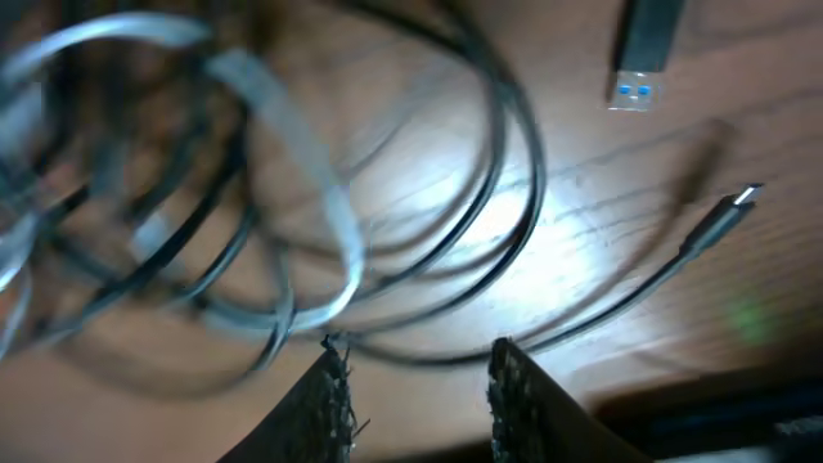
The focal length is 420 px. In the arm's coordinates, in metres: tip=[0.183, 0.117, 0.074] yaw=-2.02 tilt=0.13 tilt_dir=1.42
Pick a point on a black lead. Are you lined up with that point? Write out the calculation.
Black lead: pixel (723, 220)
Spot straight below the gripper: (436, 218)
Error right in the image ~ 0.108 m
Error up in the image ~ 0.006 m
Image right, in the arm's axes = (cos(yaw), sin(yaw)) = (cos(-2.02), sin(-2.02)) = (-0.434, -0.901)
Image up, in the arm's axes = (-sin(yaw), cos(yaw)) = (0.901, -0.434)
Move = error right * image right + error up * image up = 0.108 * (-0.434, -0.901) + 0.006 * (0.901, -0.434) = (-0.041, -0.100) m
Goal = tip + move = (0.183, 0.117) + (-0.041, -0.100) = (0.142, 0.017) m
Distance to move = sqrt((-0.041)**2 + (-0.100)**2) = 0.108 m
Lined up (within 0.02 m)? 0.108 >= 0.02, so no
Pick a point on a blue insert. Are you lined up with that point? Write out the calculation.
Blue insert: pixel (625, 90)
Spot straight below the gripper: (436, 218)
Error right in the image ~ 0.062 m
Error up in the image ~ 0.052 m
Image right, in the arm's axes = (cos(yaw), sin(yaw)) = (cos(-2.02), sin(-2.02)) = (-0.434, -0.901)
Image up, in the arm's axes = (-sin(yaw), cos(yaw)) = (0.901, -0.434)
Move = error right * image right + error up * image up = 0.062 * (-0.434, -0.901) + 0.052 * (0.901, -0.434) = (0.020, -0.078) m
Goal = tip + move = (0.183, 0.117) + (0.020, -0.078) = (0.203, 0.039) m
Distance to move = sqrt(0.020**2 + (-0.078)**2) = 0.081 m
Lined up (within 0.02 m)? 0.081 >= 0.02, so no
